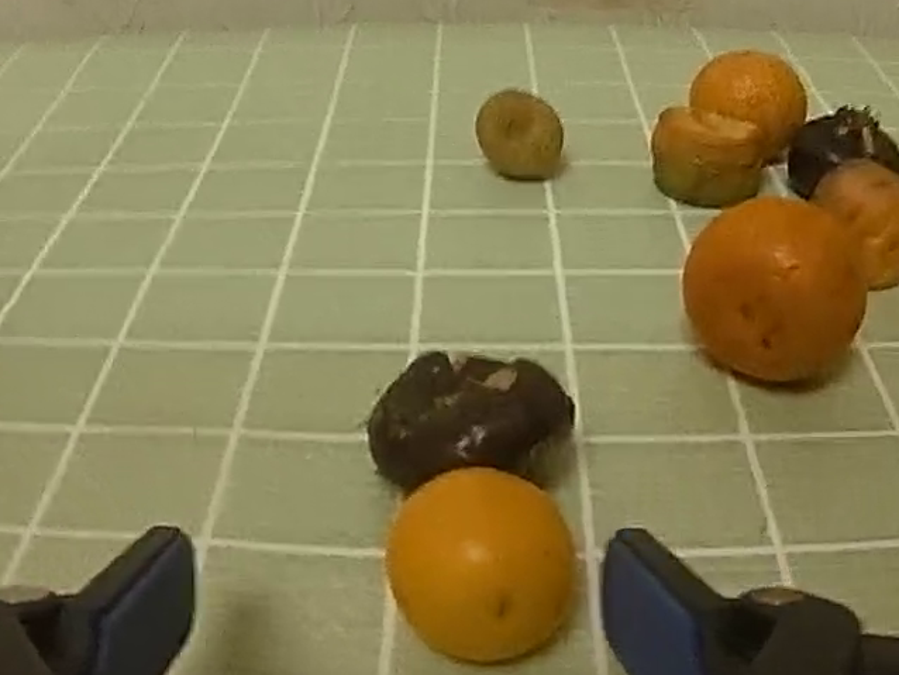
A scanner reads this picture one horizontal line at a time, beginning with the top line. Which of the wrinkled dark brown fruit at (455, 410) or the smooth orange at (479, 550) does it reach first?
A. the smooth orange
B. the wrinkled dark brown fruit
B.
Viewing this photo on a small screen that starts at the top and scrolls down, which of the wrinkled dark brown fruit at (455, 410) or the smooth orange at (479, 550) comes into view first?
A. the smooth orange
B. the wrinkled dark brown fruit
B.
